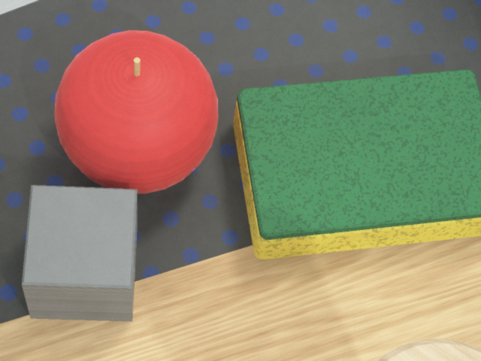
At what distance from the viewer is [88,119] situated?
0.451 meters

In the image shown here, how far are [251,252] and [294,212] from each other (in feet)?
0.111

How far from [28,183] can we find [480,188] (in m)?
0.198

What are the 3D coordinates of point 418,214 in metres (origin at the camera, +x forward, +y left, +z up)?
(0.473, -0.075, -0.014)

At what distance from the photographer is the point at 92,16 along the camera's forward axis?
0.538 meters

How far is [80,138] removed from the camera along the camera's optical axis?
45.6 centimetres

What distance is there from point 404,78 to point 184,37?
10.9cm

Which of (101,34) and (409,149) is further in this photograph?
(101,34)

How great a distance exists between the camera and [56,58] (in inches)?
20.71

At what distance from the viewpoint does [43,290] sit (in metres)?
0.438

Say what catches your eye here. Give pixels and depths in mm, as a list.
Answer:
- sponge (360, 162): 482 mm

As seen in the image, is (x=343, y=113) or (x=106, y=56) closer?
(x=106, y=56)

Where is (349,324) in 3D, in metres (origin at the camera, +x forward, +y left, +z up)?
(0.481, -0.047, -0.062)

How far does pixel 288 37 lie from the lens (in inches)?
21.32

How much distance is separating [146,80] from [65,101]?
37 millimetres

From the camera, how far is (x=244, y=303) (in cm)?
48.1

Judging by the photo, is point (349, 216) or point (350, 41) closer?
point (349, 216)

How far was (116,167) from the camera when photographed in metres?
0.456
